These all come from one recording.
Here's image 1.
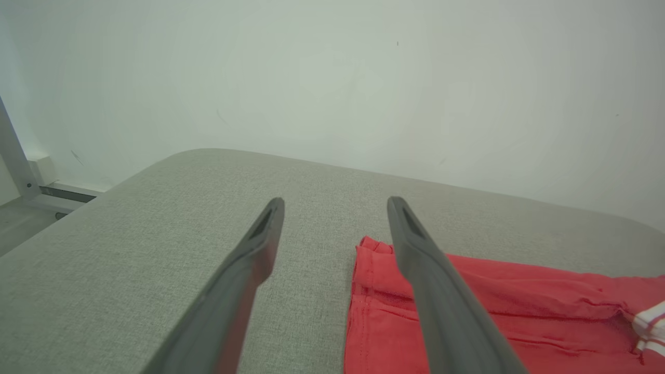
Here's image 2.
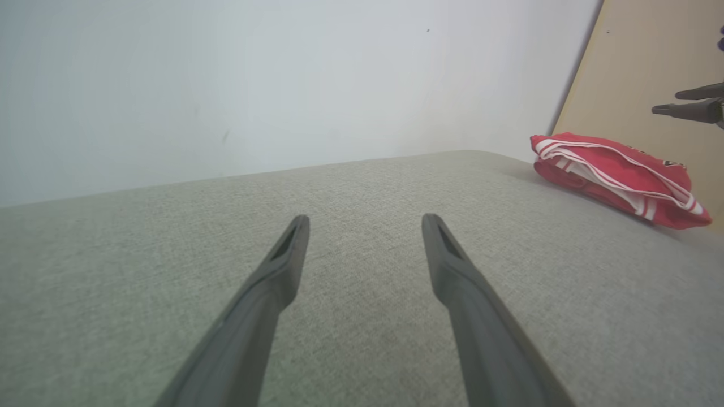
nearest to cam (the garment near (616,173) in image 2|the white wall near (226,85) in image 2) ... the garment
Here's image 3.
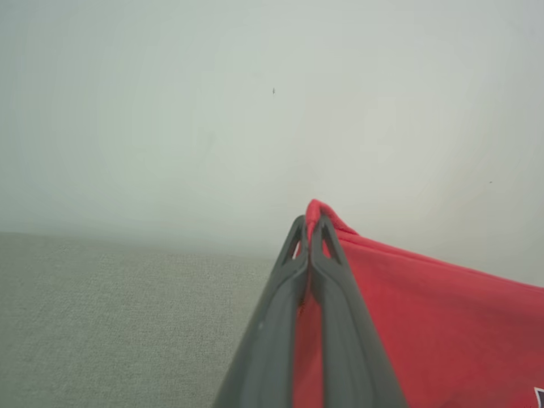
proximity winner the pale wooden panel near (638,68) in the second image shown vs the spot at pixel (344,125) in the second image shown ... the spot at pixel (344,125) in the second image shown
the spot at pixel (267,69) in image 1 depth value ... 0.581 m
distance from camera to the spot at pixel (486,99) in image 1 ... 0.582 m
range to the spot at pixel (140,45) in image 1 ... 0.567 m
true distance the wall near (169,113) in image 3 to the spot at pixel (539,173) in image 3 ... 0.889 m
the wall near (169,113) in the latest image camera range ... 0.475 m
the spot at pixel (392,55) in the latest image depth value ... 0.473 m
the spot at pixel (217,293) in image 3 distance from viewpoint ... 0.356 m
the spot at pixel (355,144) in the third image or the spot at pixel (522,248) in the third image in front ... the spot at pixel (355,144) in the third image
